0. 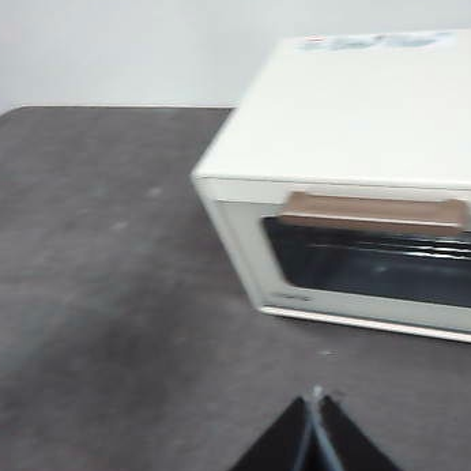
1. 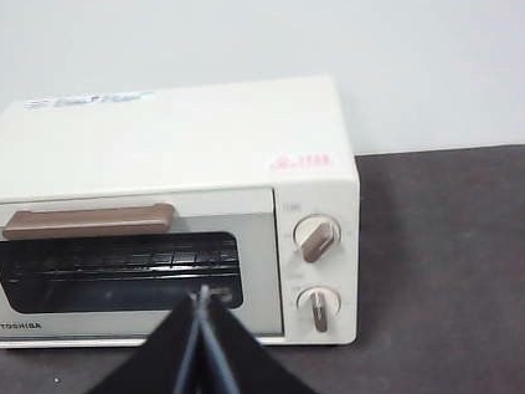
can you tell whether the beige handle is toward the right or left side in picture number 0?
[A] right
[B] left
[A] right
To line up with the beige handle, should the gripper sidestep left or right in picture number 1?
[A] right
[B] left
[B] left
